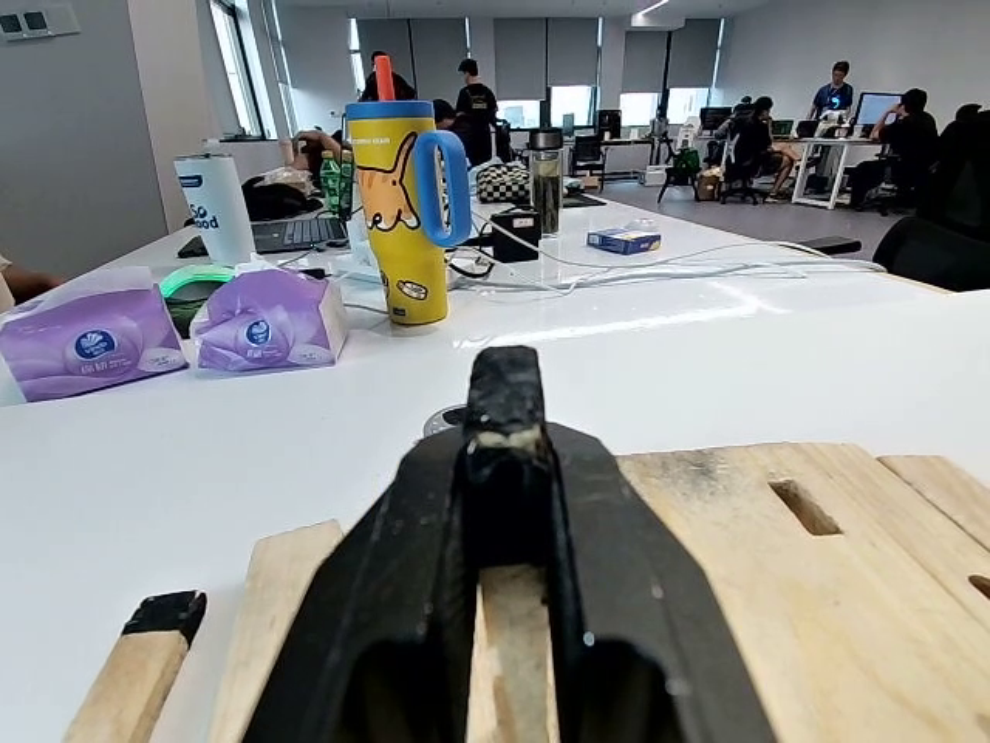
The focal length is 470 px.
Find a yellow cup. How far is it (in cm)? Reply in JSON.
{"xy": [396, 138], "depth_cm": 38.6}
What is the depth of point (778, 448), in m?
0.215
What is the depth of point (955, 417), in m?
0.279
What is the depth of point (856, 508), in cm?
18.3
